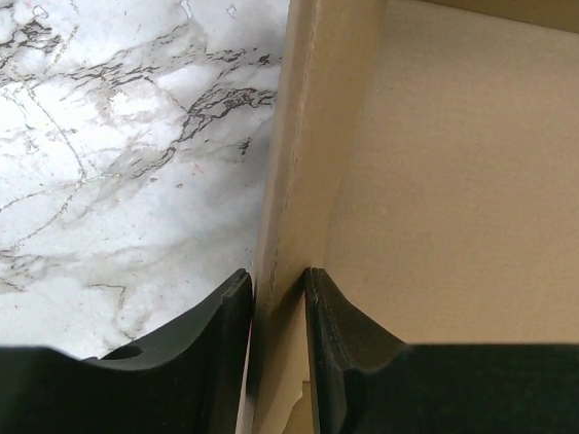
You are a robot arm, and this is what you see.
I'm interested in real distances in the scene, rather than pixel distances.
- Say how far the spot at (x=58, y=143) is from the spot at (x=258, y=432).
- Roughly 14 centimeters.
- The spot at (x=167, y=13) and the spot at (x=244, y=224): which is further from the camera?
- The spot at (x=244, y=224).
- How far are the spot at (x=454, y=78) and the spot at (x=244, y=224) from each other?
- Roughly 11 centimeters.
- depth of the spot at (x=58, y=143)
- Roughly 16 centimeters.
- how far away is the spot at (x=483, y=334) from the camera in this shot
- Roughly 18 centimeters.
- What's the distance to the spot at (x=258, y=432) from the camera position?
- Roughly 15 centimeters.
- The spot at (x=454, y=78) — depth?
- Roughly 15 centimeters.
